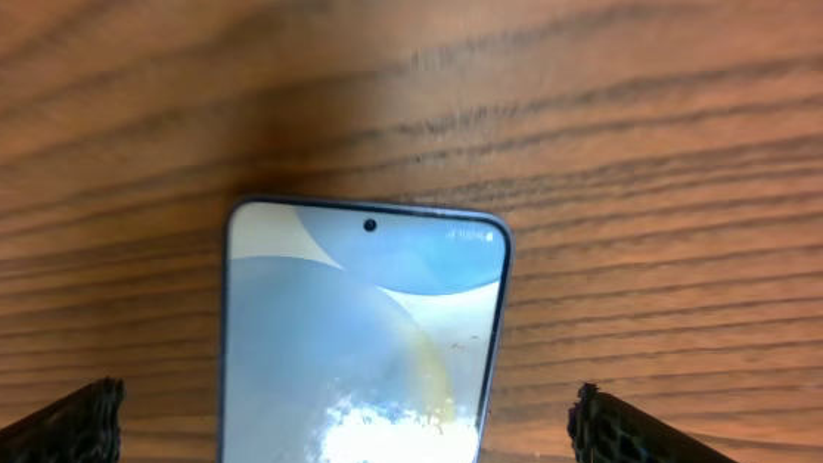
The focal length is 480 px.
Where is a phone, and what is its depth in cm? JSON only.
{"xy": [366, 283], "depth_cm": 12.7}
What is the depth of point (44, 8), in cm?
11.8
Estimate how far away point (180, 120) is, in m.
0.12
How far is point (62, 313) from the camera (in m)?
0.14
